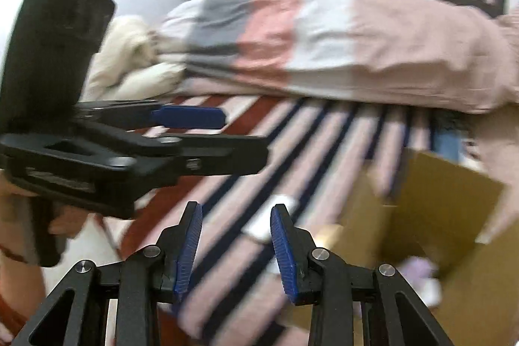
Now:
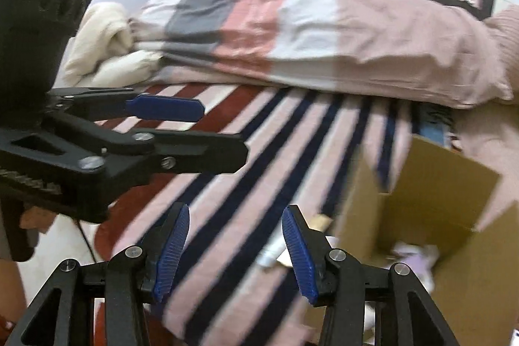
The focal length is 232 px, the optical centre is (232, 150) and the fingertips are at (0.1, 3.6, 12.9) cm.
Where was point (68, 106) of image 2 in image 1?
[96, 116]
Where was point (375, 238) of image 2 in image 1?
[379, 250]
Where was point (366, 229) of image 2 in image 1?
[369, 242]
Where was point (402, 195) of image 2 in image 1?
[406, 207]
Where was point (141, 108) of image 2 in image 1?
[166, 117]
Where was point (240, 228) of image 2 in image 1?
[253, 236]
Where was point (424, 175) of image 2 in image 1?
[427, 187]
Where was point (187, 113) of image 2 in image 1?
[211, 121]
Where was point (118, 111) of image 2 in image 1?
[145, 121]
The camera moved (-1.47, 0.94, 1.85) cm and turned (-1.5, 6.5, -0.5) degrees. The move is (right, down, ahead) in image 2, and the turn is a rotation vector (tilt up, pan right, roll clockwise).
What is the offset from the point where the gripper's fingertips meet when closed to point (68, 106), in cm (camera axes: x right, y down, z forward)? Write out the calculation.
Match in image 1: (96, 116)
Lens distortion: too large to triangulate
Depth ≈ 12.5 cm
Right of the camera ≈ -11.0 cm
Down from the camera ≈ -3.0 cm
Offset = (right, down, depth) − fingertips = (-11.0, -3.0, 12.5) − (0.1, 3.6, 12.9) = (-11.1, -6.6, -0.4) cm
Would the fingertips close on that exact spot? no
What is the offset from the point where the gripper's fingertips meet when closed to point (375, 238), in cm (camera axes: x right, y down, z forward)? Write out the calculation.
Match in image 1: (379, 250)
Lens distortion: too large to triangulate
Depth ≈ 23.6 cm
Right of the camera ≈ 18.1 cm
Down from the camera ≈ 11.0 cm
Offset = (right, down, depth) − fingertips = (18.1, 11.0, 23.6) − (0.1, 3.6, 12.9) = (18.0, 7.4, 10.7) cm
Would the fingertips close on that exact spot? no
